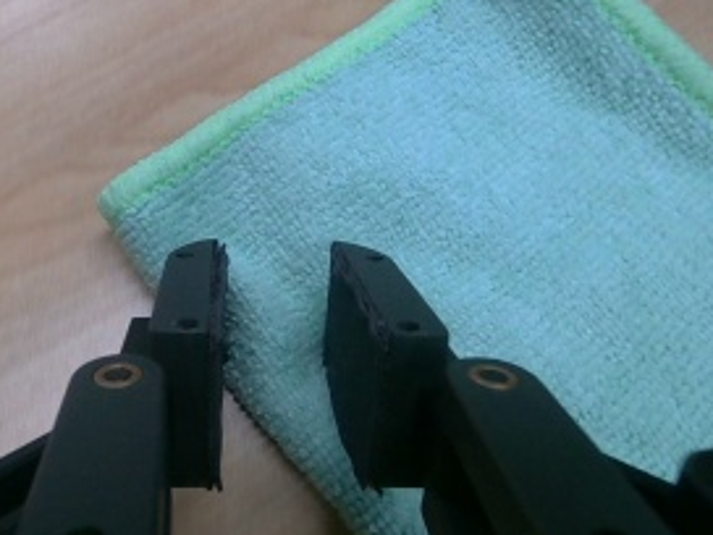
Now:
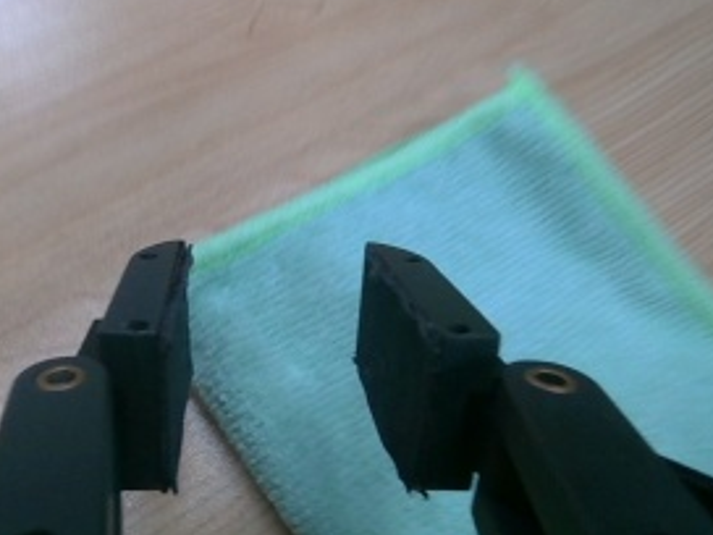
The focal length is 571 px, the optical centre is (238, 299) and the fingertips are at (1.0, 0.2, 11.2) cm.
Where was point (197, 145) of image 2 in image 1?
[192, 2]
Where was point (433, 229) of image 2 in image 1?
[428, 100]
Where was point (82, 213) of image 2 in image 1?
[63, 80]
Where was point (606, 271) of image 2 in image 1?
[642, 120]
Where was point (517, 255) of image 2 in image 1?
[532, 118]
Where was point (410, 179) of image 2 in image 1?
[393, 46]
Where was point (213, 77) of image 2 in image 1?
out of view
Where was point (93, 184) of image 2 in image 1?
[74, 49]
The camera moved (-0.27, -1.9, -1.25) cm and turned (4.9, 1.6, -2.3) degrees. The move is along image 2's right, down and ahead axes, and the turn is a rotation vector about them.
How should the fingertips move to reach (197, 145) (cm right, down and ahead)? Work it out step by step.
In image 1: (192, 2)
Lens distortion: small
Corrected for the turn = (192, 2) rotated by (-4.9, -1.6, 2.3) degrees = (189, 59)
Parallax in y = 59 - 145 = -86 px
Pixels from centre = 59 - 299 = -240 px
Depth = (focal length * move down - pixels from centre * move ahead) / parallax = (571 * (-1.9) - (-240) * (-1.25)) / (-86) = (-1084.9 - 300) / (-86) = -1384.9 / (-86) = 16.1 cm
Right of the camera = (x - centre x) * depth / focal length = (197 - 238) * 16.1 / 571 = -1.2 cm
Down from the camera = (y - centre y) * depth / focal length = (145 - 299) * 16.1 / 571 = -4.3 cm
From the fingertips = (right, down, depth) - fingertips = (-1.2, -4.3, 16.1) - (1.0, 0.2, 11.2) = (-2.2, -4.5, 4.9) cm
Would closing now pinch that exact spot? no
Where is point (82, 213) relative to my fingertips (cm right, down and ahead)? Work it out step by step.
In image 1: (63, 80)
Lens distortion: small
Corrected for the turn = (63, 80) rotated by (-4.9, -1.6, 2.3) degrees = (59, 126)
Parallax in y = 126 - 213 = -87 px
Pixels from centre = 126 - 299 = -173 px
Depth = (focal length * move down - pixels from centre * move ahead) / parallax = (571 * (-1.9) - (-173) * (-1.25)) / (-87) = (-1084.9 - 216.25) / (-87) = -1301.15 / (-87) = 15.0 cm
Right of the camera = (x - centre x) * depth / focal length = (82 - 238) * 15.0 / 571 = -4.1 cm
Down from the camera = (y - centre y) * depth / focal length = (213 - 299) * 15.0 / 571 = -2.3 cm
From the fingertips = (right, down, depth) - fingertips = (-4.1, -2.3, 15.0) - (1.0, 0.2, 11.2) = (-5.1, -2.5, 3.8) cm
Would closing now pinch that exact spot? no
